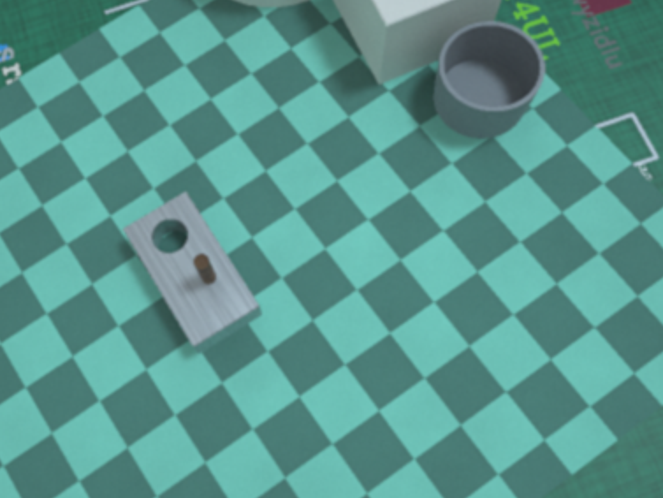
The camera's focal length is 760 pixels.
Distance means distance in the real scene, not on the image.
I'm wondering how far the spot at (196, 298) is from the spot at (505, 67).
8.3 inches

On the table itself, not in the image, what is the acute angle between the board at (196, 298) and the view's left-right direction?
57 deg

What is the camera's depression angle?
70 deg

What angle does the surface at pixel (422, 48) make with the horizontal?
90 deg

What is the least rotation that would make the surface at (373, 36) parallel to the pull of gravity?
0 deg

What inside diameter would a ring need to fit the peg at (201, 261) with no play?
0.3 inches

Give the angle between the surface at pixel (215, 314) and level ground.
0 deg

